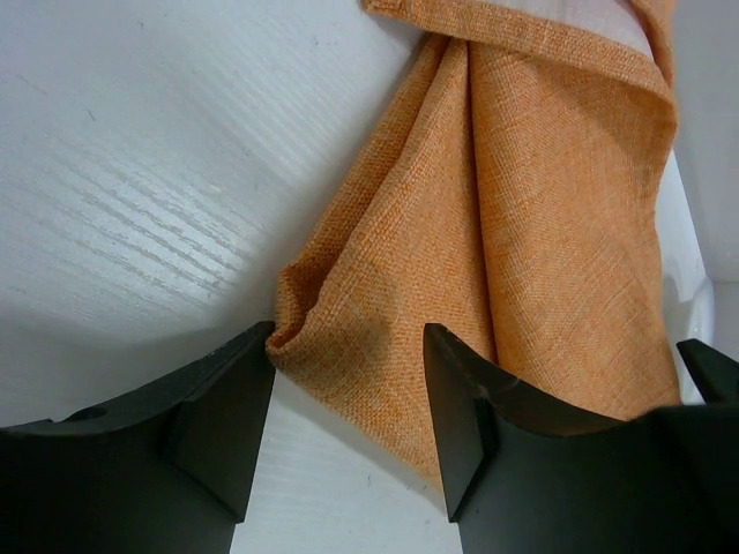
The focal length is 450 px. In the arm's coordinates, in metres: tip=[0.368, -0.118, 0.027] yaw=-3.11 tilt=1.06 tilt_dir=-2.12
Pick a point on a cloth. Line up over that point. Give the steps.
Cloth: pixel (507, 231)
Spot straight below the gripper: (354, 332)
Error right in the picture ≈ 0.069 m
Error up in the picture ≈ 0.034 m
Picture right, in the arm's axes = (cos(yaw), sin(yaw)) = (cos(-3.11), sin(-3.11)) = (-1.000, -0.032)
Picture up, in the arm's axes = (-sin(yaw), cos(yaw)) = (0.032, -1.000)
Move = error right × picture right + error up × picture up = 0.069 × (-1.000, -0.032) + 0.034 × (0.032, -1.000) = (-0.068, -0.036) m
Goal = tip + move = (0.368, -0.118) + (-0.068, -0.036) = (0.300, -0.154) m
Length of the move = √((-0.068)² + (-0.036)²) = 0.077 m
Already lined up (within 0.02 m)? 0.077 ≥ 0.02, so no
